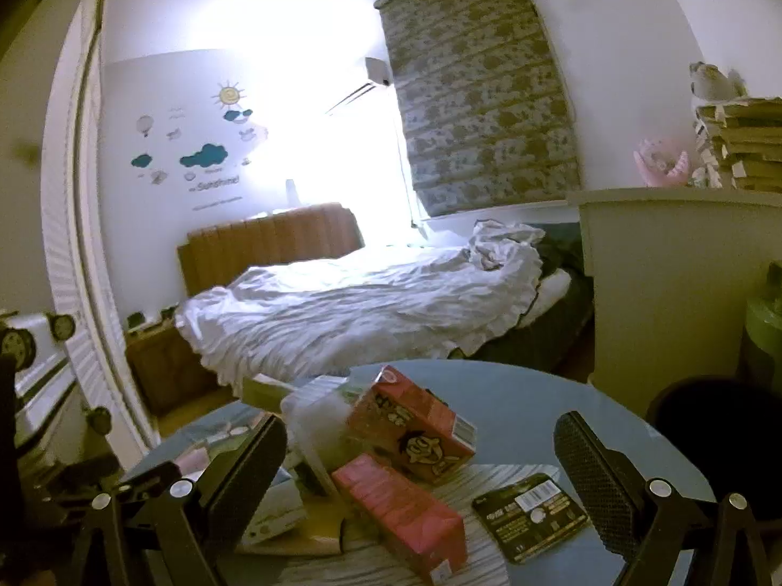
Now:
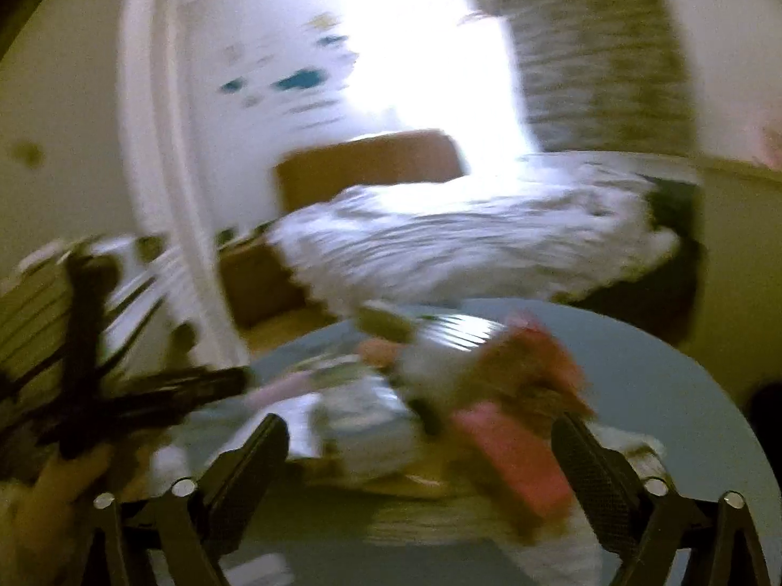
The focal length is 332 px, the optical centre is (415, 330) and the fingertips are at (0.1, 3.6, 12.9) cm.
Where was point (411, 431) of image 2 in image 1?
[298, 493]
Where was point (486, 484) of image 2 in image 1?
[376, 535]
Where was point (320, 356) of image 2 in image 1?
[217, 434]
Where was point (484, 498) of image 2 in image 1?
[377, 548]
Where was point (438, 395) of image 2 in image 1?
[318, 456]
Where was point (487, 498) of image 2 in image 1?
[380, 548]
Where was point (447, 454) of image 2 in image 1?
[340, 512]
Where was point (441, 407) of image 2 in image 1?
[323, 467]
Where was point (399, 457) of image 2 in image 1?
[288, 518]
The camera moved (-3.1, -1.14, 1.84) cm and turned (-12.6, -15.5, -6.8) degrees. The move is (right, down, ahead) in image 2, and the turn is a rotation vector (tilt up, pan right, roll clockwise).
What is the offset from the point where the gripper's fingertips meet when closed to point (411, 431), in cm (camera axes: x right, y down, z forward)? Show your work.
Match in image 1: (298, 493)
Lens distortion: too large to triangulate
Depth by eye: about 21.9 cm
Right of the camera: about -0.3 cm
Down from the camera: about 7.0 cm
Offset = (right, down, depth) - fingertips = (-0.3, 7.0, 21.9) - (0.1, 3.6, 12.9) = (-0.4, 3.4, 9.0) cm
Between the fingers? no
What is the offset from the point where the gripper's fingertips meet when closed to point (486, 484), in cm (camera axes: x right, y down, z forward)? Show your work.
Match in image 1: (376, 535)
Lens distortion: too large to triangulate
Depth by eye: about 20.6 cm
Right of the camera: about 4.8 cm
Down from the camera: about 10.6 cm
Offset = (right, down, depth) - fingertips = (4.8, 10.6, 20.6) - (0.1, 3.6, 12.9) = (4.7, 7.0, 7.7) cm
Between the fingers? no
